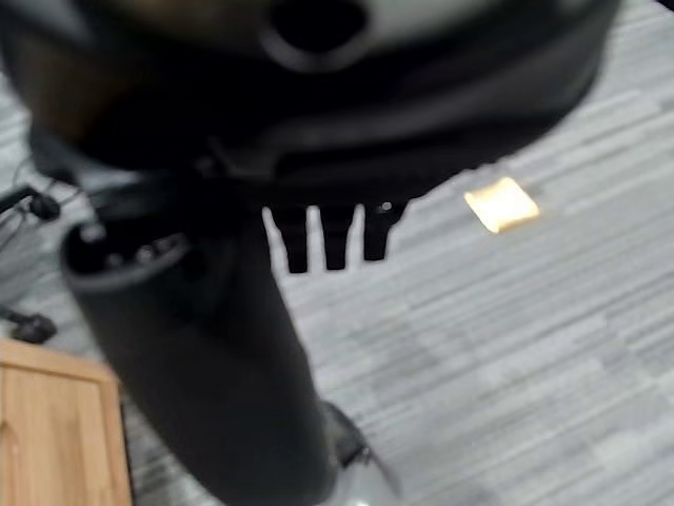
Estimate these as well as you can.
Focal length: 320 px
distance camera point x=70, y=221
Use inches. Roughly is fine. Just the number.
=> 31
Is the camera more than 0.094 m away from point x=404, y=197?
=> No.
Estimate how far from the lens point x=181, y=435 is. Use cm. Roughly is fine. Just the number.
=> 6
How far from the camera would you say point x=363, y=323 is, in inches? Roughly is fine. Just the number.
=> 24
